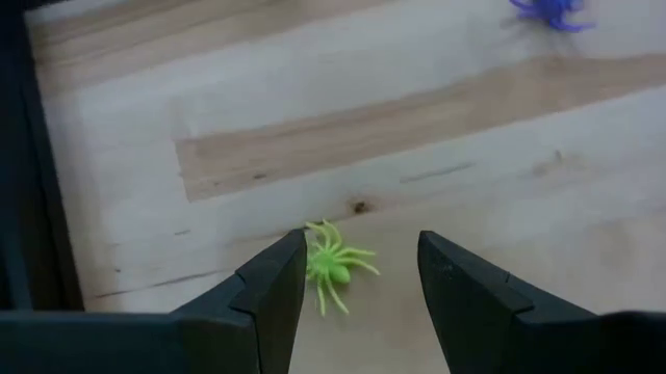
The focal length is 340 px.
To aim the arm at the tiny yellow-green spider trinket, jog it 0.012 m left and 0.011 m down.
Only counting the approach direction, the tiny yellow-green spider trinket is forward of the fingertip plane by 0.014 m.
